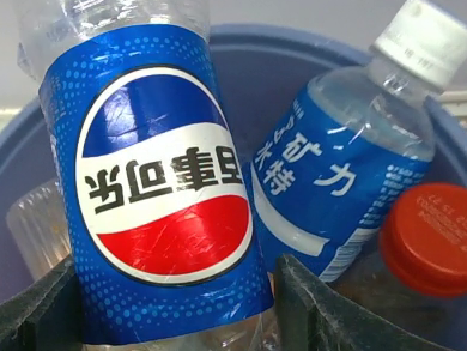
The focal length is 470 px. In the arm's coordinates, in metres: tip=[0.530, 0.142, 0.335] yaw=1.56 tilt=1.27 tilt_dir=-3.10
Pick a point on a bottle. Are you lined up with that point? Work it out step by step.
Bottle: pixel (351, 145)
Where the gripper would land if lowered vertically: (188, 265)
Error right in the image ~ 0.057 m
Error up in the image ~ 0.043 m
Image right, in the arm's axes = (cos(yaw), sin(yaw)) = (cos(1.56), sin(1.56)) = (0.011, 1.000)
Image up, in the arm's axes = (-sin(yaw), cos(yaw)) = (-1.000, 0.011)
Move = error right * image right + error up * image up = 0.057 * (0.011, 1.000) + 0.043 * (-1.000, 0.011) = (-0.042, 0.057) m
New position = tip + move = (0.530, 0.142) + (-0.042, 0.057) = (0.488, 0.199) m
Distance to move = sqrt((-0.042)**2 + 0.057**2) = 0.071 m
Lined up (within 0.02 m)? 0.071 >= 0.02, so no
